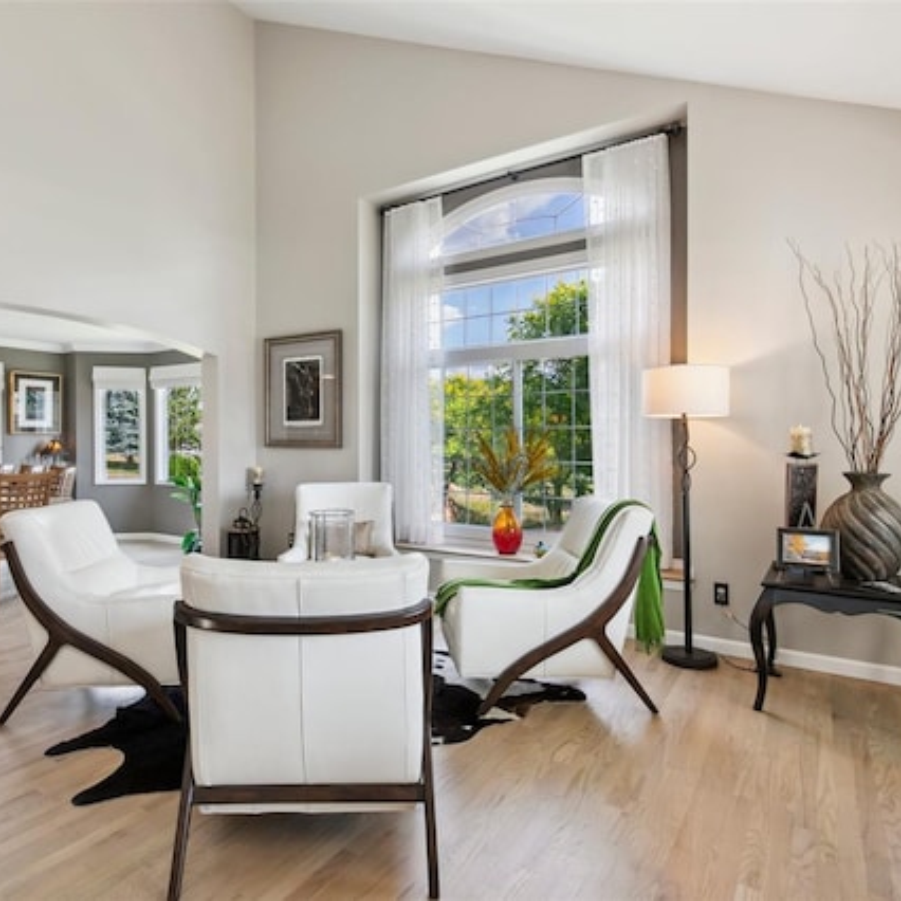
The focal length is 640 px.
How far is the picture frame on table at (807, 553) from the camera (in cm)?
281.4
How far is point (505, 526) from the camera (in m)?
4.305
